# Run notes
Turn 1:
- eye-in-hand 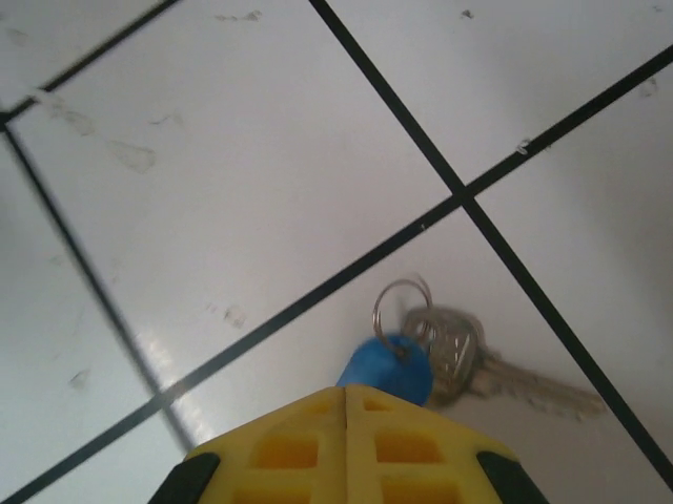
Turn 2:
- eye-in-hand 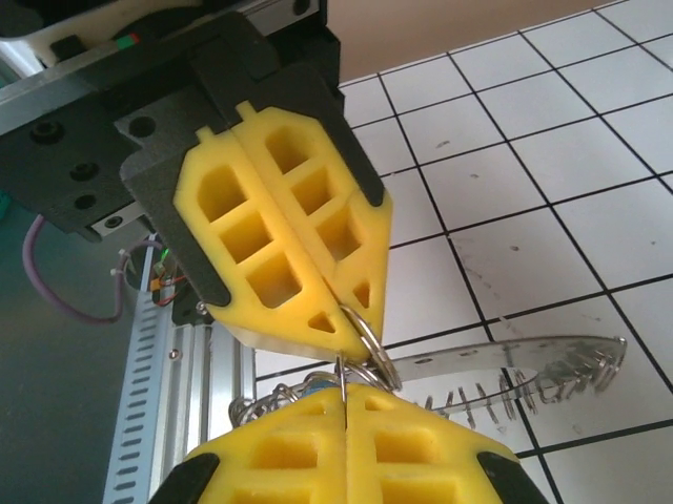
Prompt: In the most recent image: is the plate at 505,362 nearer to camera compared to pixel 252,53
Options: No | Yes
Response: No

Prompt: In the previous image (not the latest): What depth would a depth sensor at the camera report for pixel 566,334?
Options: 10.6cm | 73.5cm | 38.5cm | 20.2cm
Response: 10.6cm

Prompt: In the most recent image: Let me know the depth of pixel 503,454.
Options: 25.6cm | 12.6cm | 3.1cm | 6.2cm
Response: 6.2cm

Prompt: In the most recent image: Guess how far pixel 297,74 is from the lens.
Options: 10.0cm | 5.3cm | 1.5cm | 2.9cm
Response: 10.0cm

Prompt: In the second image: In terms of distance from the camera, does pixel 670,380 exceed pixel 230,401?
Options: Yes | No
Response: No

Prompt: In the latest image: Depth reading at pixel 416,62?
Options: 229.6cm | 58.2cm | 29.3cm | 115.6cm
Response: 58.2cm

